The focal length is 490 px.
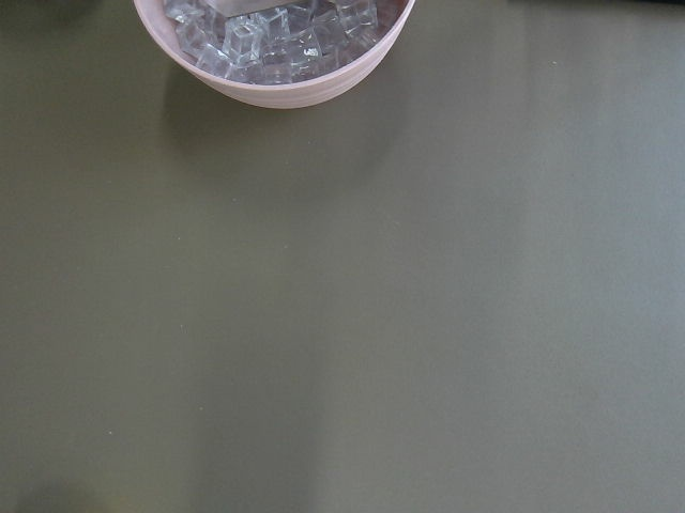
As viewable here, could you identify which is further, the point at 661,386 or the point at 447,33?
the point at 447,33

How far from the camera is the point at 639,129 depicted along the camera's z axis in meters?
0.392

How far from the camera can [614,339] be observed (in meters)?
0.367

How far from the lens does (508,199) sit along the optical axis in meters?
0.387

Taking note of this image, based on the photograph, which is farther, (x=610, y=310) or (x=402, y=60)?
(x=402, y=60)

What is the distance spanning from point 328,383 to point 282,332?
2.03 inches

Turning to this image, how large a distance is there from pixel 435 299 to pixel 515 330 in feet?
0.208

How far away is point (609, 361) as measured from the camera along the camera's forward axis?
364 millimetres

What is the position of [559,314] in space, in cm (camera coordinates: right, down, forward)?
(16.2, 4.5, 37.1)

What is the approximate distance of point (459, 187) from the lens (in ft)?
1.282

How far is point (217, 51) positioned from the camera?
353mm

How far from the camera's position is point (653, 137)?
0.390 m

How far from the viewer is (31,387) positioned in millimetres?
380

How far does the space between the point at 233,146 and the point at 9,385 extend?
0.838 feet

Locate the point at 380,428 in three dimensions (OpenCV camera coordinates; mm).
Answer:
(27, 128, 364)

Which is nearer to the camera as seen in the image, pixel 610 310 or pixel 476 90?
pixel 610 310

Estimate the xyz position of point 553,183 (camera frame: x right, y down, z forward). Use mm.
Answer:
(165, -56, 388)

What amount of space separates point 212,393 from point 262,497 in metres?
0.083

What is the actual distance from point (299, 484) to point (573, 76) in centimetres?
38.4

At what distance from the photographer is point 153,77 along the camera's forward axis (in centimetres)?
41.9

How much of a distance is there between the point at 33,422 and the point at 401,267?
30.5 centimetres
